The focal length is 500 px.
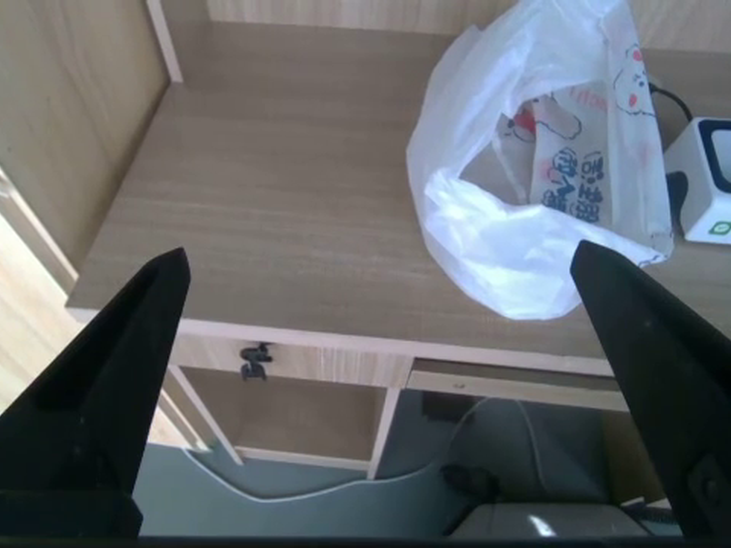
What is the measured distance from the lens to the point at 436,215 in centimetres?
37.7

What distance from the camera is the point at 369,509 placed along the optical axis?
3.302ft

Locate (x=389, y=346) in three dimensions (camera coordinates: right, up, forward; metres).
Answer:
(0.019, -0.063, 0.436)

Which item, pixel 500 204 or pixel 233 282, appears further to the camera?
pixel 233 282

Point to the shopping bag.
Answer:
(530,168)

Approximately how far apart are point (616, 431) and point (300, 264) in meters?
0.90

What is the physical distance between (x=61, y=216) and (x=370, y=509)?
0.82 m

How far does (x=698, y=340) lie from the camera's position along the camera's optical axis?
0.09 metres

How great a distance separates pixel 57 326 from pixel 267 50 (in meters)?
0.43

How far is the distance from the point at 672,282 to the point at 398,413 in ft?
2.40

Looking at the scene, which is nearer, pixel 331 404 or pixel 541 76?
pixel 541 76

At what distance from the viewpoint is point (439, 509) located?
1.01 m

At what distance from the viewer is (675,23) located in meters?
0.68

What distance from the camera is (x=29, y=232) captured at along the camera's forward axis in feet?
1.39

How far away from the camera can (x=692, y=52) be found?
707 mm

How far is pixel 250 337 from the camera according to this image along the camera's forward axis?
440mm

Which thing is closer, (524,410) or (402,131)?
(402,131)

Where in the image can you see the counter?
(271, 198)

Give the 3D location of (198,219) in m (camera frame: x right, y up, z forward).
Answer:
(-0.166, 0.053, 0.490)
